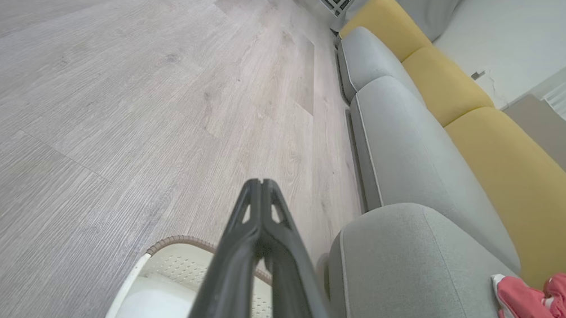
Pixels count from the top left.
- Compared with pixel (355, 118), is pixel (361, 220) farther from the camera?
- no
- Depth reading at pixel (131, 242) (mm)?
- approx. 494mm
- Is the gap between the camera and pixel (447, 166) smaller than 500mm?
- no
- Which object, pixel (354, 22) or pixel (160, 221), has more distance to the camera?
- pixel (354, 22)
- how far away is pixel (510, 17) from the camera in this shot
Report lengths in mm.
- approx. 2391mm
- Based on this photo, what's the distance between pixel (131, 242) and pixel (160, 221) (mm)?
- approx. 72mm
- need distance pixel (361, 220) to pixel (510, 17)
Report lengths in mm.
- approx. 2807mm
